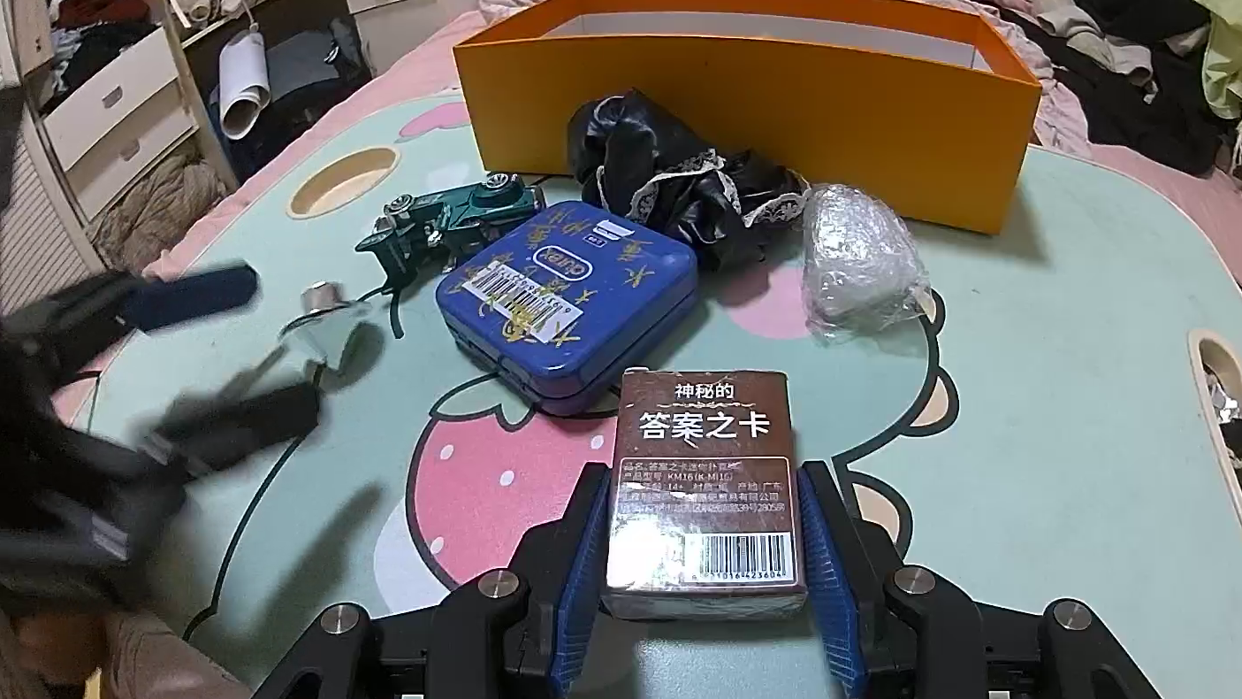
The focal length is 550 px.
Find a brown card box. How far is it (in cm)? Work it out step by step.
Position in the image: (703, 483)
Endpoints: (612, 494), (793, 496)
Apparent size = sqrt((793 - 612)^2 + (496 - 494)^2) = 181 px
Real size ≈ 3.7 cm
Depth = focal length * real size / apparent size = 550 * 3.7 / 181 = 11.2 cm
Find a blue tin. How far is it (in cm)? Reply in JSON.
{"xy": [571, 298], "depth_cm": 15.0}
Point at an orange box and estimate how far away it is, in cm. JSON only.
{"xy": [748, 121], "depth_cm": 18.8}
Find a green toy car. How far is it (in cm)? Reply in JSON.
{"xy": [456, 217], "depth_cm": 17.9}
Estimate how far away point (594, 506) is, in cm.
9.9
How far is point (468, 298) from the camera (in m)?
0.153
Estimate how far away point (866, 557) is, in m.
0.082
